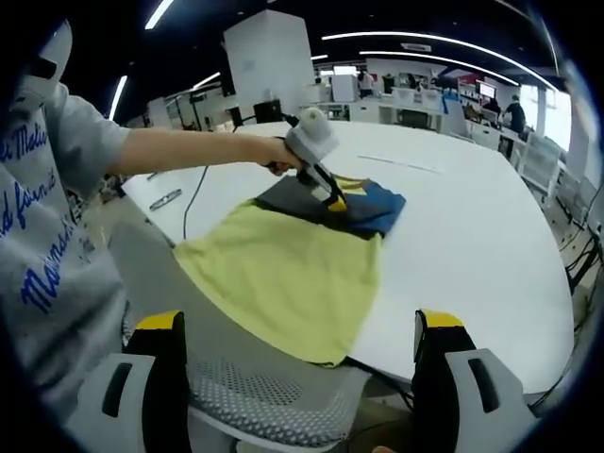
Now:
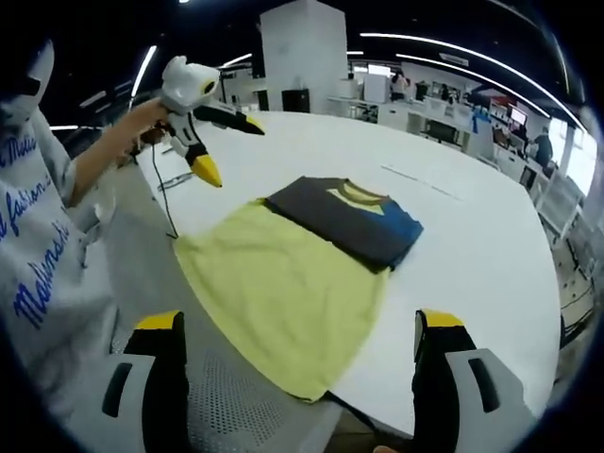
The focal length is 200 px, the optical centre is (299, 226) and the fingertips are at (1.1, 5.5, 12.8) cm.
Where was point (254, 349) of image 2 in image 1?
[266, 329]
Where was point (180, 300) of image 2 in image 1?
[183, 299]
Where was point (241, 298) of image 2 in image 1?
[246, 286]
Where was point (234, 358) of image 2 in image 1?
[247, 339]
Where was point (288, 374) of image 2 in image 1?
[303, 344]
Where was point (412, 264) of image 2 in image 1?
[401, 231]
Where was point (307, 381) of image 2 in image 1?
[324, 348]
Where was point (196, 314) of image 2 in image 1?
[204, 308]
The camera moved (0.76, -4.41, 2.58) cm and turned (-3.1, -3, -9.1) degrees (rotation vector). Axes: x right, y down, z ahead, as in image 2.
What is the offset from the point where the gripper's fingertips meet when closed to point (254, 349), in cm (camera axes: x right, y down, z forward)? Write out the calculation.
Match in image 1: (266, 329)
Lens distortion: too large to triangulate
Depth ≈ 21.3 cm
Right of the camera ≈ -5.7 cm
Down from the camera ≈ 15.6 cm
Offset = (right, down, depth) - fingertips = (-5.7, 15.6, 21.3) - (1.1, 5.5, 12.8) = (-6.8, 10.1, 8.5) cm
Is that point where the fingertips would close? no
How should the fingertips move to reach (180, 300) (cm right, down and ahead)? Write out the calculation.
Match in image 1: (183, 299)
Lens distortion: too large to triangulate
Depth ≈ 26.1 cm
Right of the camera ≈ -18.9 cm
Down from the camera ≈ 11.8 cm
Offset = (right, down, depth) - fingertips = (-18.9, 11.8, 26.1) - (1.1, 5.5, 12.8) = (-20.0, 6.3, 13.3) cm
Is that point where the fingertips would close? no
